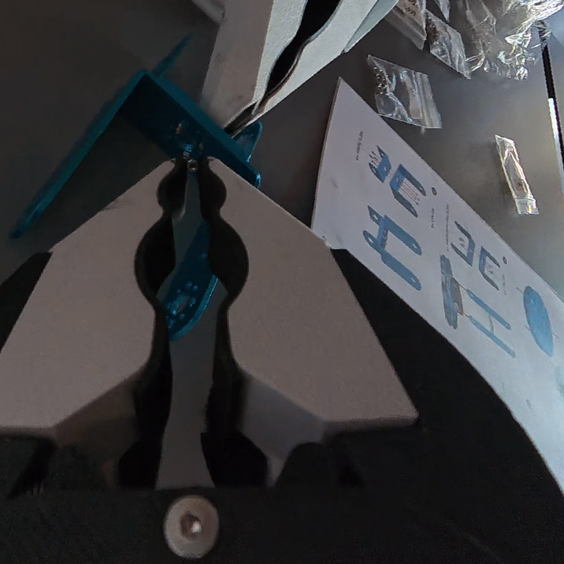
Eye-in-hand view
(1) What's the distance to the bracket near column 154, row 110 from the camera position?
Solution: 14.5 cm.
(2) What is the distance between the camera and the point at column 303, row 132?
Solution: 22.3 cm.
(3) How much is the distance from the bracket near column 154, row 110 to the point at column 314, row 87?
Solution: 11.5 cm.
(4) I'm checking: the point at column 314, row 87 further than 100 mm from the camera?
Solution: Yes.
